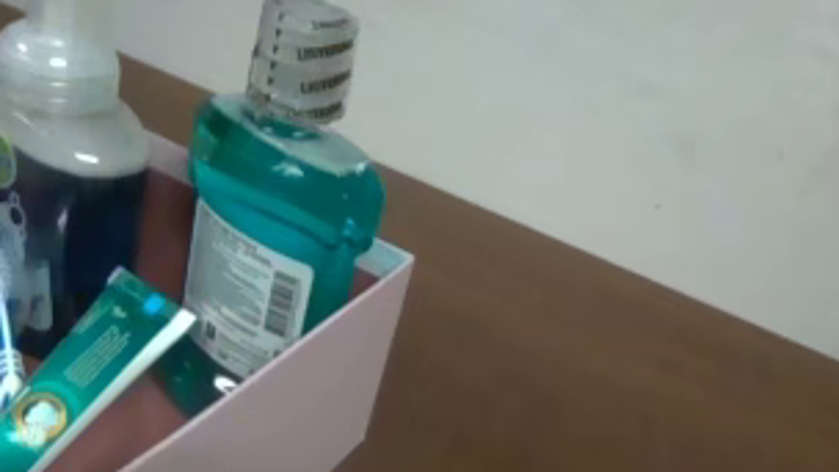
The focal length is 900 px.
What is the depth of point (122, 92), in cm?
64.6
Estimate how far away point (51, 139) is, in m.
0.33
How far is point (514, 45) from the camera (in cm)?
61.2
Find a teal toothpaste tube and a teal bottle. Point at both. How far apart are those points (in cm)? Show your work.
Teal toothpaste tube: pixel (136, 321), depth ≈ 32.8 cm
Teal bottle: pixel (288, 211), depth ≈ 30.0 cm
Difference across the image ≈ 7.3 cm
Depth difference = 32.8 − 30.0 = 2.8 cm
Straight-line distance = √(difference across the image² + depth difference²) = √(7.3² + 2.8²) = 7.8 cm
